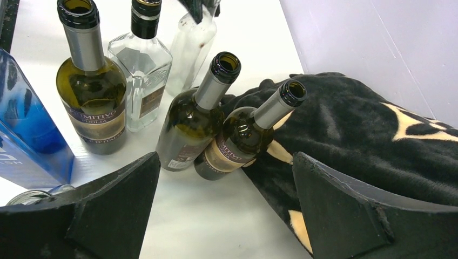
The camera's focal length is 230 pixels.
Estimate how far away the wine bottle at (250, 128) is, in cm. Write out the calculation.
Real size ≈ 6.8 cm
Edges: (230, 113), (269, 143)
Size in pixels = √((269 − 230)² + (143 − 113)²) = 49 px
Depth = focal length × real size / size in pixels = 230 × 6.8 / 49 = 31.9 cm
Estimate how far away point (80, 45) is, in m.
0.208
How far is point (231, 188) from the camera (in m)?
0.483
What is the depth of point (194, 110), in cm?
28.0
